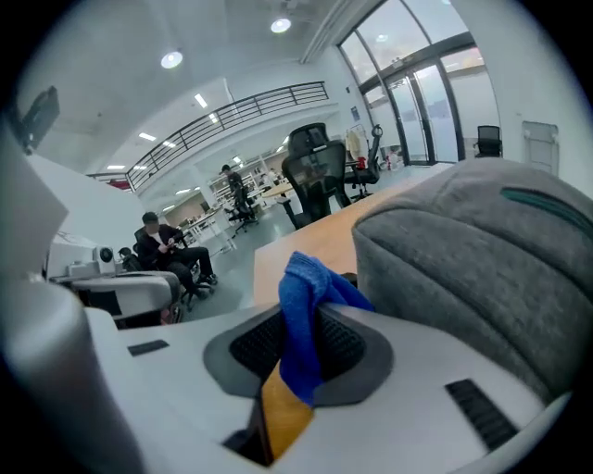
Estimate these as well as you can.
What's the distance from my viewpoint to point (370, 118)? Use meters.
About 3.539 meters from the camera.
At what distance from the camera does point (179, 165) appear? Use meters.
Roughly 3.561 meters from the viewpoint.
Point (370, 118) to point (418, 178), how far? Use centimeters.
My estimate is 507.5 centimeters.
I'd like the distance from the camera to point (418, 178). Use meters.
Depth: 0.457 meters.
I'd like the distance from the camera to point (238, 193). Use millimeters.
I'd say 3212 millimeters.
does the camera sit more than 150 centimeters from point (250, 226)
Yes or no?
yes
